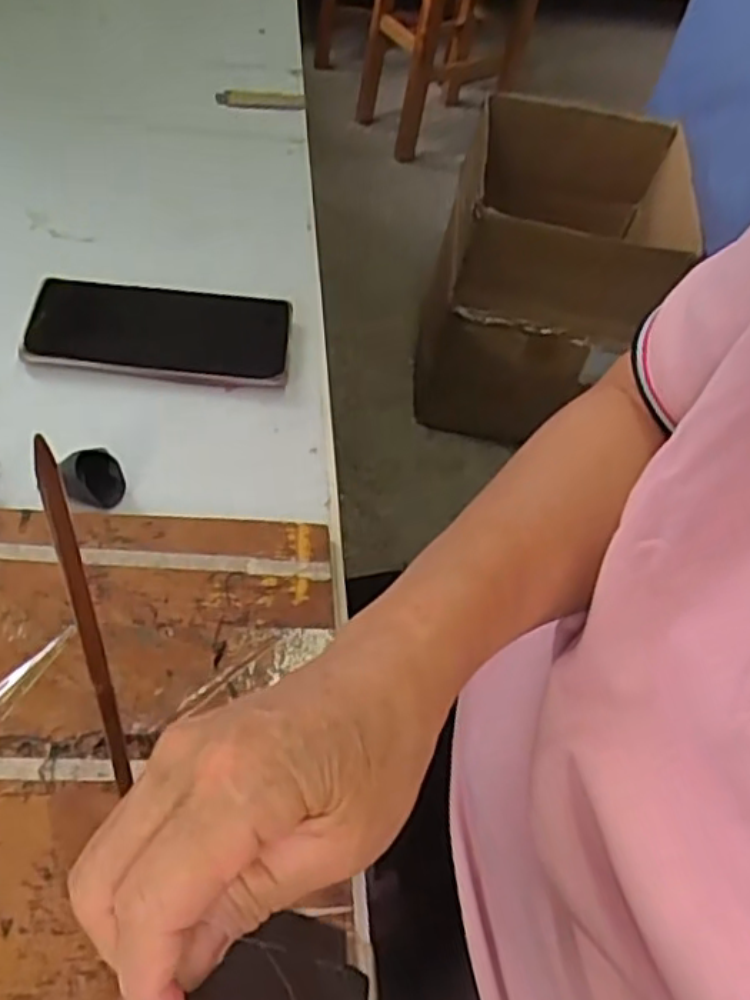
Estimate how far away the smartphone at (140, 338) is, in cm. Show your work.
Opposite edges: (27, 322), (288, 346)
Actual span across the line of sight ≈ 16.4 cm
Apparent span = √((288 - 27)² + (346 - 322)²) = 262 px
Focal length ≈ 860 px
Distance from the camera = focal length × actual span / apparent span = 860 × 16.4 / 262 = 53.8 cm
